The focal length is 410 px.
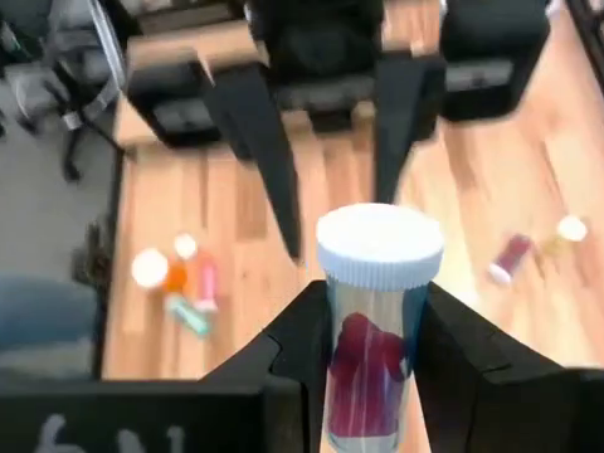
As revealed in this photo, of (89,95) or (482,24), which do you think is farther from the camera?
(89,95)

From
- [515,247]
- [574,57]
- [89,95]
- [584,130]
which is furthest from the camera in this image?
[89,95]

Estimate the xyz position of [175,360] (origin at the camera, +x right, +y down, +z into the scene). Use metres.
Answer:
(-0.165, 0.175, 0.535)

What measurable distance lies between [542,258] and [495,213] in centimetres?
8.0

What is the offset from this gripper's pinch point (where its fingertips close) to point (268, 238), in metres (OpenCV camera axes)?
(-0.062, -0.002, 0.461)

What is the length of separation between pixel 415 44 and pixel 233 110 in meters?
0.56

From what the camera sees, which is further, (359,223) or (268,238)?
(268,238)

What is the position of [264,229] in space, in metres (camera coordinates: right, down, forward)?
(-0.051, 0.005, 0.576)

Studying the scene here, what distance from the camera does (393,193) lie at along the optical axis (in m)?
0.16

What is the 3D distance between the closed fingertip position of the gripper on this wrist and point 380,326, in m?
0.02

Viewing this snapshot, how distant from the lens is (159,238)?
0.60 m

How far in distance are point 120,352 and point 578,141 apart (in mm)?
685

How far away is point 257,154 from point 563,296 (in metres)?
0.46

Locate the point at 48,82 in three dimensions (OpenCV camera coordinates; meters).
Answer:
(-1.087, -0.619, 1.782)

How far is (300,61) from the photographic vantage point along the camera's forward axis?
18.1 cm

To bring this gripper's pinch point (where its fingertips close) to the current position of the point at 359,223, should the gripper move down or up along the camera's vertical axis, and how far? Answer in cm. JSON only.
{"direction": "up", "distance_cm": 2.0}

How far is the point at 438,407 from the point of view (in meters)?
0.08

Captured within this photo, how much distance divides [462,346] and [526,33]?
142mm

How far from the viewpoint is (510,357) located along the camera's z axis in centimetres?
6.1

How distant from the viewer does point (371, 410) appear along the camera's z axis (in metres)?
0.09

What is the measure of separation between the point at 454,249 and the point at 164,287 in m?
0.38

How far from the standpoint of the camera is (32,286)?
2.765 ft

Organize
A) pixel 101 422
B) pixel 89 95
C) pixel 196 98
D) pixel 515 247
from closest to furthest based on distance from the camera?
pixel 101 422
pixel 196 98
pixel 515 247
pixel 89 95

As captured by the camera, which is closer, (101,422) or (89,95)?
(101,422)

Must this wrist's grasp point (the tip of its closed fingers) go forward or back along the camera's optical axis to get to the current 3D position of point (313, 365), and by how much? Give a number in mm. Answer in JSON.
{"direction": "back", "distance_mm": 30}

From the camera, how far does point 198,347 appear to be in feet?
1.76

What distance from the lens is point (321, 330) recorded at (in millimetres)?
84
